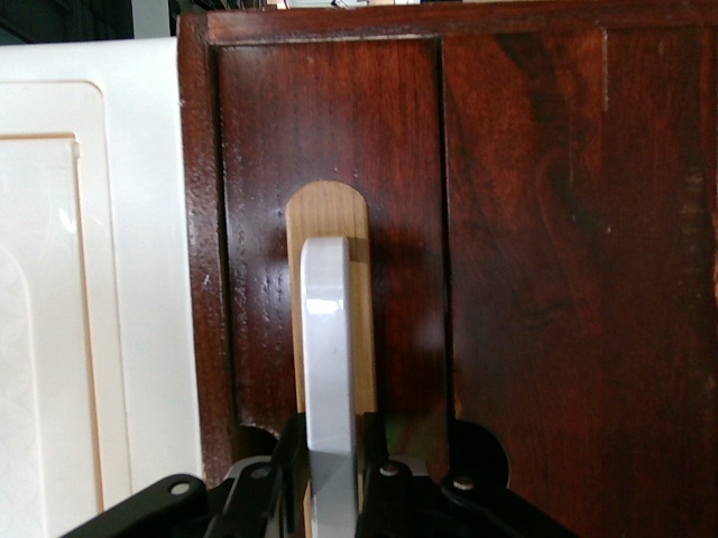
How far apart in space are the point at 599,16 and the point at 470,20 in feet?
0.145

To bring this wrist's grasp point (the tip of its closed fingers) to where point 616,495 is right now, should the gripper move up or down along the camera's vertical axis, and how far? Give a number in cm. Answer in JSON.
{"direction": "down", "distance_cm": 3.0}

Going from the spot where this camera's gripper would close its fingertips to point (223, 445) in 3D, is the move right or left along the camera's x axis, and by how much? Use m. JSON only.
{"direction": "left", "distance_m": 0.040}

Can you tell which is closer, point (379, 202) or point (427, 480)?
point (427, 480)

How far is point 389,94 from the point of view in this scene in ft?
0.506

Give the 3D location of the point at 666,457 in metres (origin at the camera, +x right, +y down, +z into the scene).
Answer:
(0.112, 0.067, 0.159)

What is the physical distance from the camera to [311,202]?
155 millimetres

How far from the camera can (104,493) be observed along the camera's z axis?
0.169m

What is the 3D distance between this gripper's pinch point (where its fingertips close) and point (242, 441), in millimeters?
36

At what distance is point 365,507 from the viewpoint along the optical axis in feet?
0.318

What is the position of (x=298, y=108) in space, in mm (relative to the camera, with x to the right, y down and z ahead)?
(-23, -60, 155)

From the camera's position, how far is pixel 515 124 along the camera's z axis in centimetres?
15.3

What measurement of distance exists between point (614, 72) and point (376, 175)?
9.0cm

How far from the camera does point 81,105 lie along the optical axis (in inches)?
6.17

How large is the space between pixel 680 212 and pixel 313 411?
145mm

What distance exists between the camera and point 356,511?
5.29 inches

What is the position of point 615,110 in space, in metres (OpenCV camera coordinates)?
(0.089, -0.058, 0.152)

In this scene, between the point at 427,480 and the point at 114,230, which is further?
the point at 114,230

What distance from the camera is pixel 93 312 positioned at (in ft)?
0.535

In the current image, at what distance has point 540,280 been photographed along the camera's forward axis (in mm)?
156

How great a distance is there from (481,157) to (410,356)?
76 millimetres

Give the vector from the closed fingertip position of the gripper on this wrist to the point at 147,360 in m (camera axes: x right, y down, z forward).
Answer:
(-0.069, -0.020, 0.001)

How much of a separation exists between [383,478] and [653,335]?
11.4 centimetres
